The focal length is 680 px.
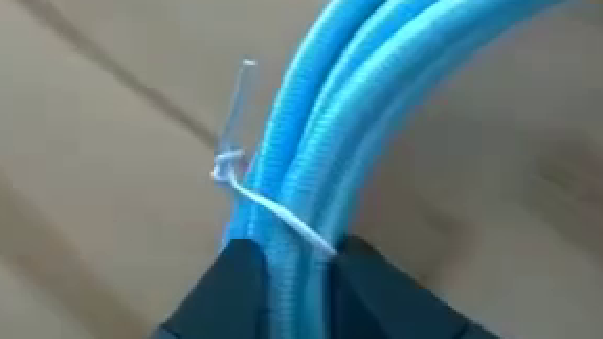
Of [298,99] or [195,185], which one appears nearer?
[298,99]

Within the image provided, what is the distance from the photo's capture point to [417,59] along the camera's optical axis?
105mm

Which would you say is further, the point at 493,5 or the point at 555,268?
the point at 555,268

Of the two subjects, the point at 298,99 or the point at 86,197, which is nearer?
the point at 298,99

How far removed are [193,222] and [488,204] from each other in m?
0.057

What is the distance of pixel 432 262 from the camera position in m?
0.130

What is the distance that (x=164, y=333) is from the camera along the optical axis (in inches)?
2.89

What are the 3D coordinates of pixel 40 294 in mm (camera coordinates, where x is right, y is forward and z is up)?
(-52, 133, -25)

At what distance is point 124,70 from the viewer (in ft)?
0.465

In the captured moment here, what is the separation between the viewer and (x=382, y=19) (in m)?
0.107

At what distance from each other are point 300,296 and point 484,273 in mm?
41

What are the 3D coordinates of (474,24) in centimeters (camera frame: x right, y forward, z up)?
(2.6, 10.5, 2.2)

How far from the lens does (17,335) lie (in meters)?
0.131

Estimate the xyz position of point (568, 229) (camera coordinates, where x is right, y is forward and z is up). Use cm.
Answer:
(4.9, 13.0, -1.1)

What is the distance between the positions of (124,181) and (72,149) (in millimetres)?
14

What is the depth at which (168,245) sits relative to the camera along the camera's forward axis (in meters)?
0.133

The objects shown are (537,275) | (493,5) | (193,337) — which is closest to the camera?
(193,337)

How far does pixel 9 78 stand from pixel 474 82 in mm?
97

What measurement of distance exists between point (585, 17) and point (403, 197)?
2.00 inches

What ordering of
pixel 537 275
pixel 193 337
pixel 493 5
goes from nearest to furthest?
pixel 193 337 < pixel 493 5 < pixel 537 275

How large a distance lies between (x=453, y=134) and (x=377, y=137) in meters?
0.032

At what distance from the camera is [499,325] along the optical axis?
12.8cm

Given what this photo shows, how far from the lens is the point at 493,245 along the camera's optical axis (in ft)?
0.427
